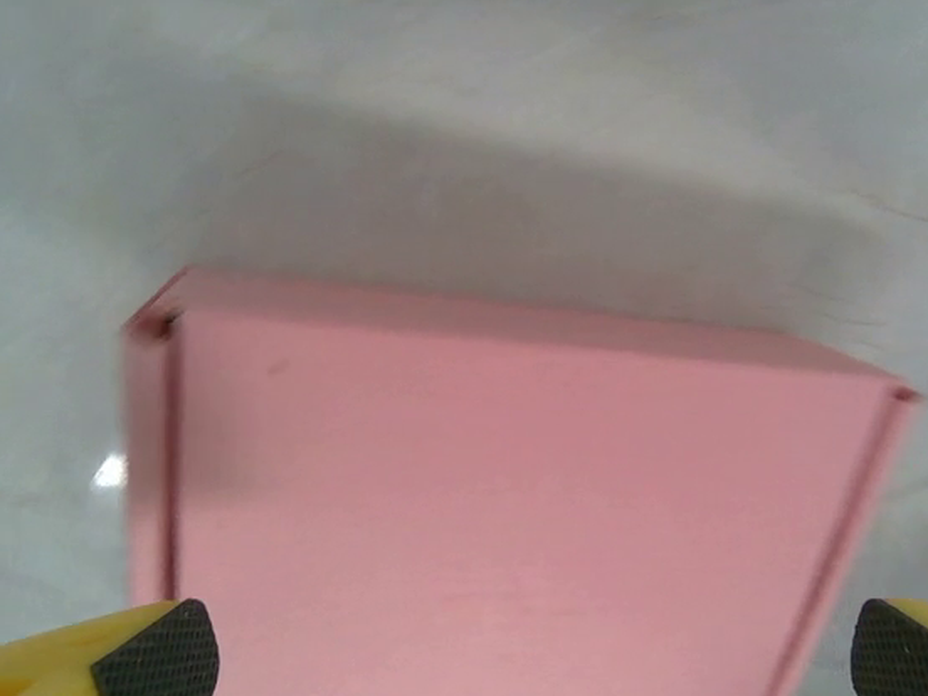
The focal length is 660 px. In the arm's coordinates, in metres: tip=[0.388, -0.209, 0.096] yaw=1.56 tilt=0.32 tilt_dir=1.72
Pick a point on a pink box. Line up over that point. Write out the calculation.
Pink box: at (471, 530)
Going straight down, the gripper lands at: (473, 507)
Error right in the image ~ 0.000 m
Error up in the image ~ -0.006 m
Image right, in the arm's axes = (cos(yaw), sin(yaw)) = (cos(1.56), sin(1.56)) = (0.011, 1.000)
Image up, in the arm's axes = (-sin(yaw), cos(yaw)) = (-1.000, 0.011)
Move = error right * image right + error up * image up = 0.000 * (0.011, 1.000) + (-0.006) * (-1.000, 0.011) = (0.006, 0.000) m
New position = tip + move = (0.388, -0.209) + (0.006, 0.000) = (0.394, -0.209) m
Distance to move = sqrt(0.006**2 + 0.000**2) = 0.006 m
Lined up before the move (within 0.02 m)? 0.006 < 0.02, so yes
